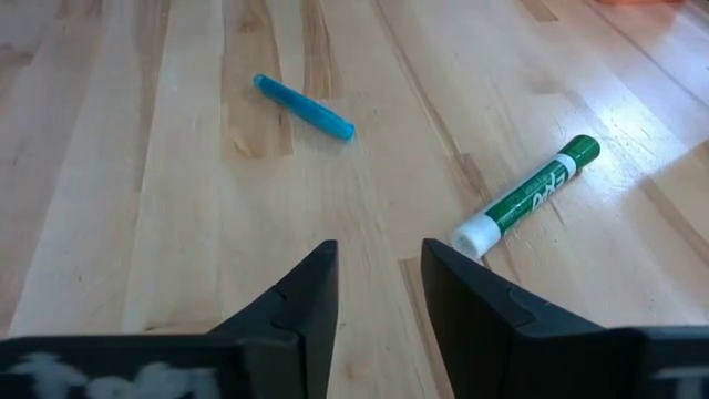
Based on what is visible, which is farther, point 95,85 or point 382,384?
point 95,85

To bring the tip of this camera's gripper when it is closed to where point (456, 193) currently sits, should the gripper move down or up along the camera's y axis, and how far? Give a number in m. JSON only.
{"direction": "up", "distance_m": 0.020}

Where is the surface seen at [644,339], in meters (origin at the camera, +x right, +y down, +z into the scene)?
(0.030, 0.015, 0.036)

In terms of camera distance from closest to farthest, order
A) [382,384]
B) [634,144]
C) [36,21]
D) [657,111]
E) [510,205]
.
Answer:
[382,384]
[510,205]
[634,144]
[657,111]
[36,21]

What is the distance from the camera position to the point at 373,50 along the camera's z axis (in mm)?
289

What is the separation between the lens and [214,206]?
0.196m

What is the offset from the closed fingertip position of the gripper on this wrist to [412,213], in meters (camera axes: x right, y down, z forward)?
(0.023, -0.009, 0.092)

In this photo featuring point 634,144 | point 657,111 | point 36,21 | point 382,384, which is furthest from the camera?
point 36,21

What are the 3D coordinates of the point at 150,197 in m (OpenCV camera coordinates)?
(-0.111, 0.001, 0.198)

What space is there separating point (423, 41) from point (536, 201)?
0.172 meters

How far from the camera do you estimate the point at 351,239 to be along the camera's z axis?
0.620 ft

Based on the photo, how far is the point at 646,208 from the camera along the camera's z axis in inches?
8.30

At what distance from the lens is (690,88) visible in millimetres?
282

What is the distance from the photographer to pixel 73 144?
0.217m

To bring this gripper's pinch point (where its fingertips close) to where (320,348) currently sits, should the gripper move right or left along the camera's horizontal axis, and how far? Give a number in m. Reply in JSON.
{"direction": "left", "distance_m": 0.017}

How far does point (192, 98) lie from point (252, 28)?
0.308 feet

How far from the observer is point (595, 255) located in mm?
191

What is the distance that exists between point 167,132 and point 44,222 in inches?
3.16

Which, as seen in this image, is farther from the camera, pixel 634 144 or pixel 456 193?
pixel 634 144

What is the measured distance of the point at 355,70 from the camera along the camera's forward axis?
27.3cm

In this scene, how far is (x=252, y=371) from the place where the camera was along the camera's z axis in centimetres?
3.6

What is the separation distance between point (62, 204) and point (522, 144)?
27.3 cm

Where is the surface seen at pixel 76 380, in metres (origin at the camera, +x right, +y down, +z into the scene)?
(-0.026, 0.018, 0.034)

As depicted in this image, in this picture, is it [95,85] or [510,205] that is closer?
[510,205]

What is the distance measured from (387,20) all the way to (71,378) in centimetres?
33.6

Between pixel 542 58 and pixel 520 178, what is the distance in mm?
140

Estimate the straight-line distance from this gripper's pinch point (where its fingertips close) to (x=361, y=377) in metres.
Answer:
0.072
